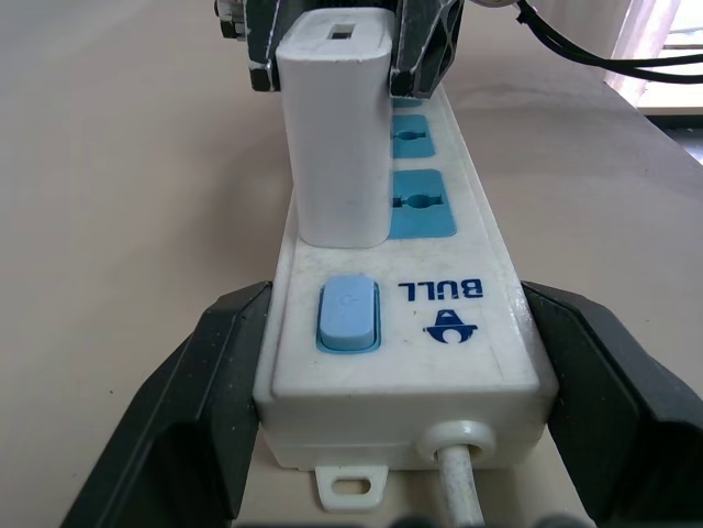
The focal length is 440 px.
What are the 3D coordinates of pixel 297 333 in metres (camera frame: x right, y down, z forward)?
(-0.011, 0.014, 0.090)

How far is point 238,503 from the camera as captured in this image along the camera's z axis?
0.238ft

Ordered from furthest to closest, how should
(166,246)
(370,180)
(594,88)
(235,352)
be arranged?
(594,88)
(166,246)
(370,180)
(235,352)

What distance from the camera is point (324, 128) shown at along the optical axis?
85mm

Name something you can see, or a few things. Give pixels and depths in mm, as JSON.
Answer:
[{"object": "white charger", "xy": [335, 132], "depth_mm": 86}, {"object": "power strip", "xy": [439, 331], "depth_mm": 88}, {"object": "blue switch", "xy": [348, 314], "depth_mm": 89}]

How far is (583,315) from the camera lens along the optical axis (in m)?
0.076

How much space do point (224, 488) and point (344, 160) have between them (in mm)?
64

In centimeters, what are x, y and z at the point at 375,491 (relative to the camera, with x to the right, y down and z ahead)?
(0.5, 4.9, 9.4)

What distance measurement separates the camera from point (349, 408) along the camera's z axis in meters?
0.082

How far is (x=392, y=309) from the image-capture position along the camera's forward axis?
93mm

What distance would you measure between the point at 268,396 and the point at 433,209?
0.220 ft

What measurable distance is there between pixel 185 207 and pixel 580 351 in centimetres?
15.5

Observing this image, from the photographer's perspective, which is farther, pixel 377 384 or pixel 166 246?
pixel 166 246

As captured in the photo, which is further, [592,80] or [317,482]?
[592,80]

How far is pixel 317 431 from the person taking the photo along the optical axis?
0.284 ft

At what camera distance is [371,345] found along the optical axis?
0.087m

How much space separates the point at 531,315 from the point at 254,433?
61 millimetres

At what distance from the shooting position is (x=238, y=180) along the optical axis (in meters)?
0.193
